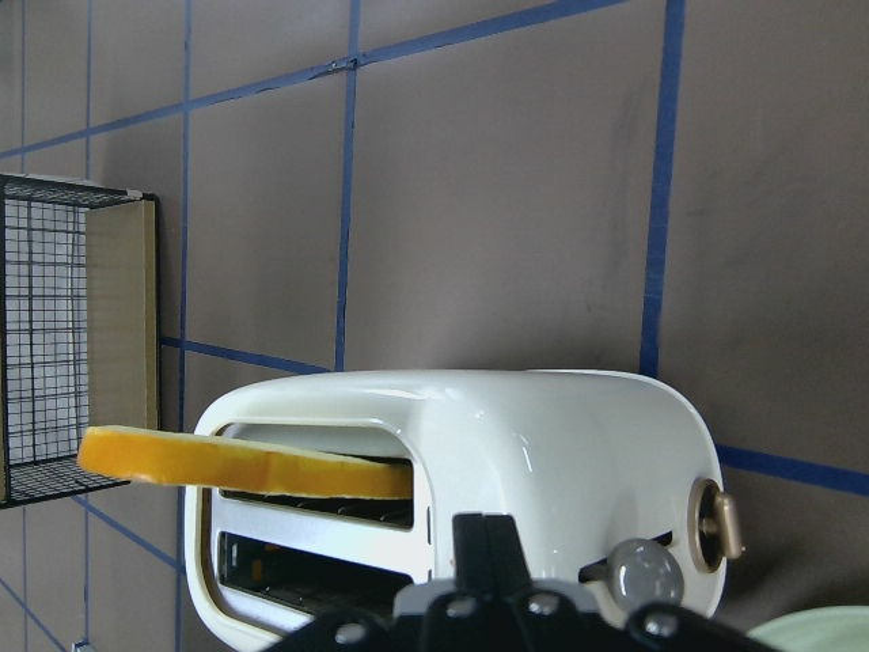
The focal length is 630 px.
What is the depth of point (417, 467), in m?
0.225
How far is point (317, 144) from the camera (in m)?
0.505
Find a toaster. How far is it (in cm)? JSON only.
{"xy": [599, 461], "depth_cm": 21.7}
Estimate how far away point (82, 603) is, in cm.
84.0
